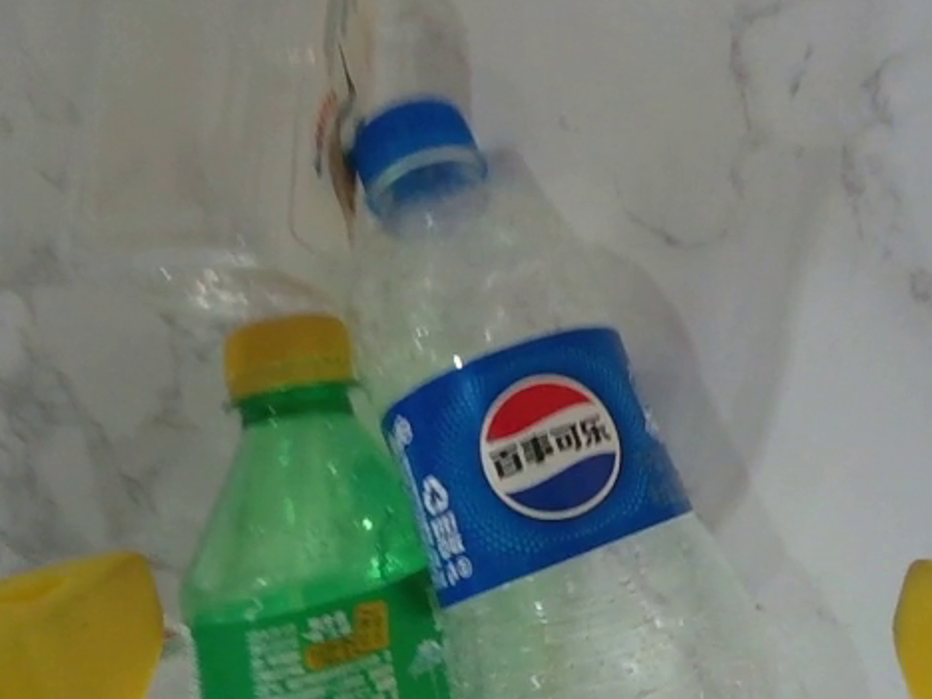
Query: Which of the yellow cap near 295,349 or the frosted white plastic bottle near 606,648 would a wiper moving upward from the image's bottom border reach sooner?
Result: the frosted white plastic bottle
Query: If someone looked at this image through the back of the sheet, on which side of the green label near 339,682 would they see the frosted white plastic bottle near 606,648, left or right?
Result: left
Query: If a robot asked for the leftmost of the green label near 339,682 and the frosted white plastic bottle near 606,648 picked the green label near 339,682, did it make a mistake?
Result: no
Query: In a list sorted by decreasing x-coordinate, would an object exactly at the image centre come after or before the yellow cap near 295,349?
Result: before
